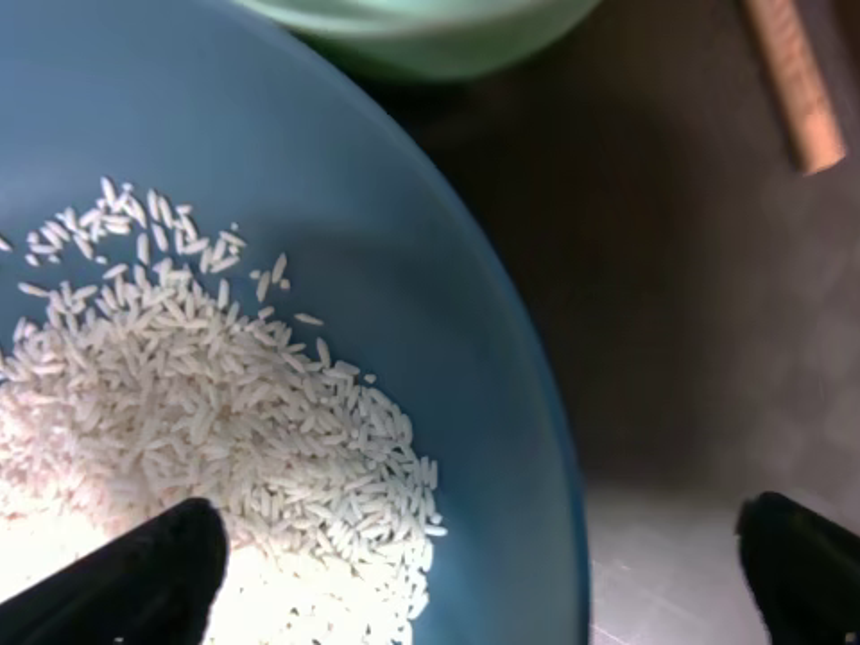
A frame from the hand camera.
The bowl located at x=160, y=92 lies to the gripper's left.
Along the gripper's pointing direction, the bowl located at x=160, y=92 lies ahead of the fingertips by five centimetres.
